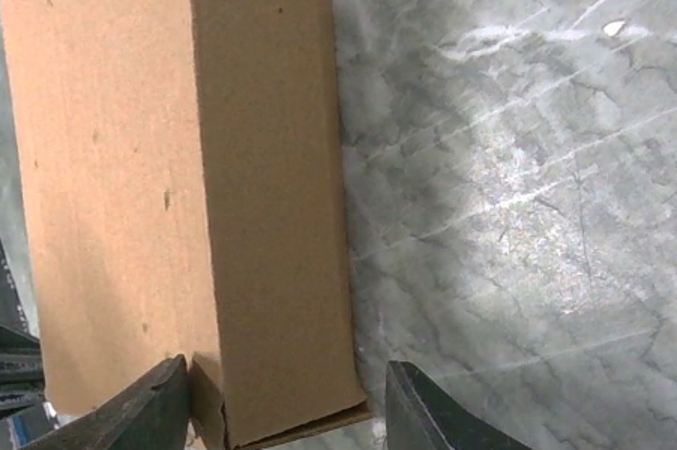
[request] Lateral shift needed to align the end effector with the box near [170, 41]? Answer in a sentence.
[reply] Taken left-right from the claw, the box near [170, 41] is located 1.0 in left.
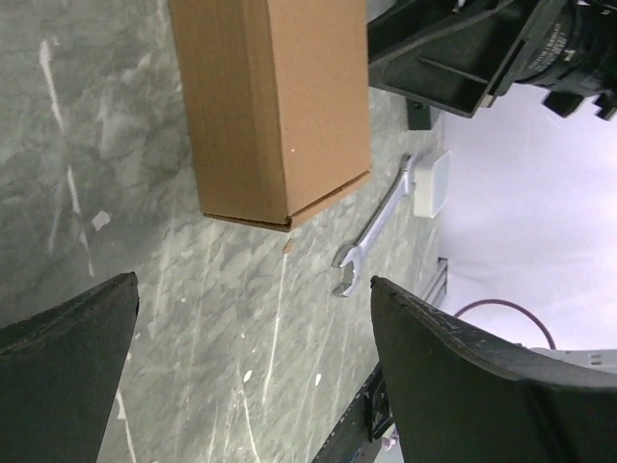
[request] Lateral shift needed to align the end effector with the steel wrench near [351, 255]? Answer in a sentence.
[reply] Taken left-right from the claw, the steel wrench near [351, 255] is located 2.9 in right.
